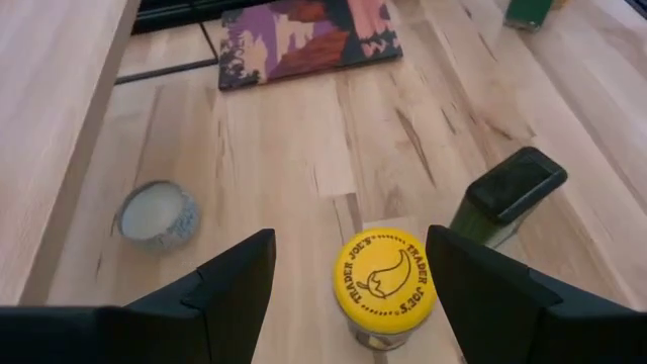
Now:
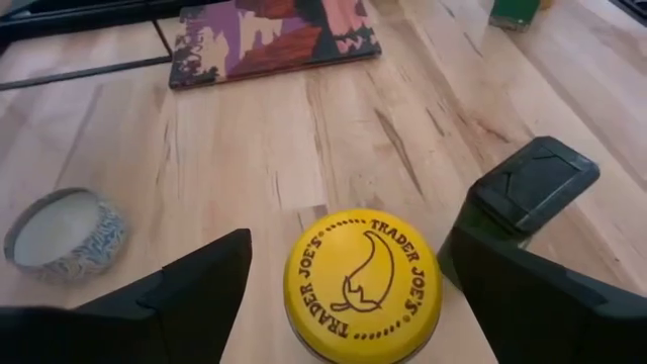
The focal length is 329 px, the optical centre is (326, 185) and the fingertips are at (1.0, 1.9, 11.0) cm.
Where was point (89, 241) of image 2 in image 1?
[178, 221]
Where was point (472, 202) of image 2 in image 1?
[468, 198]
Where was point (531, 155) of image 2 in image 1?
[516, 162]
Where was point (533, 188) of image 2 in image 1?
[514, 189]
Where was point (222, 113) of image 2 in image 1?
[265, 113]
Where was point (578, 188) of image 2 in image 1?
[549, 188]
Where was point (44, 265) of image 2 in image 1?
[148, 239]
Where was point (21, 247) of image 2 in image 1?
[127, 223]
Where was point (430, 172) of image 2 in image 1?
[441, 165]
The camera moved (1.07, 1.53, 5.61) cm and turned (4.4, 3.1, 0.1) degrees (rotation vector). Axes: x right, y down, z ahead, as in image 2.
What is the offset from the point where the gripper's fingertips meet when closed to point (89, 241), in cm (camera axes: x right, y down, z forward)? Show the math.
Same point in image 1: (178, 221)
Lens distortion: small
Corrected for the turn = (178, 221) rotated by (-4.4, -3.1, -0.1) degrees = (154, 248)
Parallax in x = 154 - 89 = 65 px
Pixels from centre = 154 - 326 = -172 px
Depth = (focal length * move right - pixels from centre * move ahead) / parallax = (329 * 1.07 - (-172) * 5.61) / 65 = (352.03 - (-964.92)) / 65 = 1316.95 / 65 = 20.3 cm
Right of the camera ≈ -14.8 cm
Down from the camera ≈ 3.5 cm
From the fingertips = (right, down, depth) - fingertips = (-14.8, 3.5, 20.3) - (1.0, 1.9, 11.0) = (-15.8, 1.6, 9.3) cm
Is that point where the fingertips would close? no
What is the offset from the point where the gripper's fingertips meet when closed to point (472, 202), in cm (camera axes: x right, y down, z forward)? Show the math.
Same point in image 1: (468, 198)
Lens distortion: small
Corrected for the turn = (468, 198) rotated by (-4.4, -3.1, -0.1) degrees = (448, 223)
Parallax in x = 448 - 472 = -24 px
Pixels from centre = 448 - 326 = 122 px
Depth = (focal length * move right - pixels from centre * move ahead) / parallax = (329 * 1.07 - 122 * 5.61) / (-24) = (352.03 - 684.42) / (-24) = -332.39 / (-24) = 13.8 cm
Right of the camera = (x - centre x) * depth / focal length = (472 - 326) * 13.8 / 329 = 6.1 cm
Down from the camera = (y - centre y) * depth / focal length = (202 - 185) * 13.8 / 329 = 0.7 cm
From the fingertips = (right, down, depth) - fingertips = (6.1, 0.7, 13.8) - (1.0, 1.9, 11.0) = (5.1, -1.2, 2.8) cm
Is that point where the fingertips would close? no
